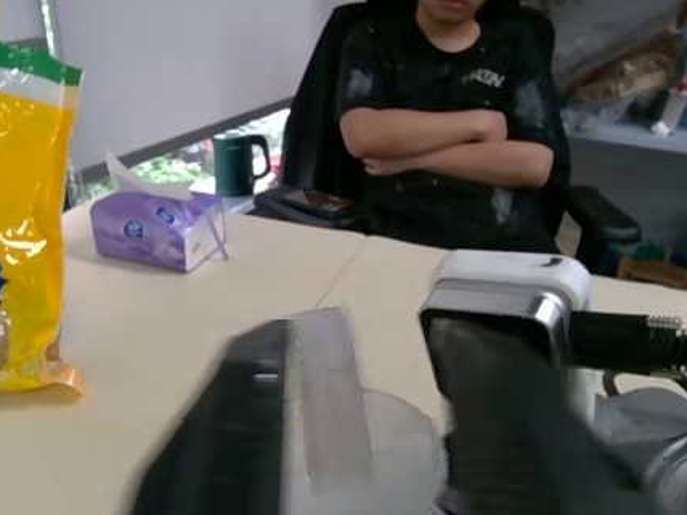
> Is the spot at pixel 355,127 located more distant from the camera compared to the spot at pixel 666,127?
No.
> is the person at 455,82 more distant from the lens than the spot at pixel 349,252
Yes.
> What depth would a depth sensor at the camera report for the spot at pixel 386,162? Reply in plain English.
From where the picture was taken, the spot at pixel 386,162 is about 46.8 inches away.
> How far away does the spot at pixel 496,313 sit from the point where this was shot? Reply in plain English.
The distance between the lens and the spot at pixel 496,313 is 7.1 inches.
> Depth reading at the spot at pixel 445,29? Reply in plain English.
Looking through the camera, the spot at pixel 445,29 is about 47.0 inches away.
